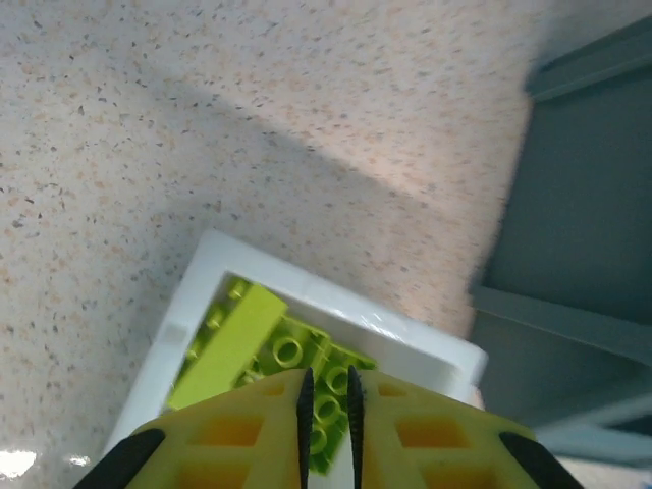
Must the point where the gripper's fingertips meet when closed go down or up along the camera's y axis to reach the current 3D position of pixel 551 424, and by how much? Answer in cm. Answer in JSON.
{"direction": "down", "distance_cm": 4.6}

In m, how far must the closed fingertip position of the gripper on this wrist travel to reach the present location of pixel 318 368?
0.107

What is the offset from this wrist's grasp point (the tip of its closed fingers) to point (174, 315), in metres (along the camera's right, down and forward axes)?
(-0.049, -0.012, 0.032)

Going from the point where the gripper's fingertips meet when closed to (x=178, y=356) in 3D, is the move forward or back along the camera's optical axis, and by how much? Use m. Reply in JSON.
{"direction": "forward", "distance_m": 0.032}

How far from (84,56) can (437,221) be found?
0.661 feet

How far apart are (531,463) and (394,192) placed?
0.187 metres

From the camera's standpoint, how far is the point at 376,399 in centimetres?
7.2

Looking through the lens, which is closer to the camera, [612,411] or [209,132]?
[612,411]

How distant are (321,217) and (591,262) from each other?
133 mm

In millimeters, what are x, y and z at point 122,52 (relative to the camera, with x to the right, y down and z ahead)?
(-94, -89, 182)

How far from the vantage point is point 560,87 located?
23.4cm

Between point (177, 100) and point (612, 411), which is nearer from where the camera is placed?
point (612, 411)

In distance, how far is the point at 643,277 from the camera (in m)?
0.161

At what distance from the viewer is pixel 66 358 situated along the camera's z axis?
182mm

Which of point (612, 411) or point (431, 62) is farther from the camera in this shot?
point (431, 62)

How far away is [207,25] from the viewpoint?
193mm

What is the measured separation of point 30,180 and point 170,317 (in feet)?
0.356

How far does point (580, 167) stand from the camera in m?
0.210

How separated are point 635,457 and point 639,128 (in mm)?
192

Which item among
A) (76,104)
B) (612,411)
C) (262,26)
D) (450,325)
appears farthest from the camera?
(450,325)

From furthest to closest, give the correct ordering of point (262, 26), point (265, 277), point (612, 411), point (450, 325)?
point (450, 325)
point (262, 26)
point (612, 411)
point (265, 277)

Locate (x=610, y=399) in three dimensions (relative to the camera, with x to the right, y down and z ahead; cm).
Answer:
(11.4, 6.2, 15.6)

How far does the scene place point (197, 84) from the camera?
0.193m

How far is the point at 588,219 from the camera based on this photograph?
0.195m

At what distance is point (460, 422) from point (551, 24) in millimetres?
292

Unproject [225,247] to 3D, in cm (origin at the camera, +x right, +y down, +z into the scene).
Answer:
(-3.2, 0.1, 12.8)

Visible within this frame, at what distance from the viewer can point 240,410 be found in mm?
69
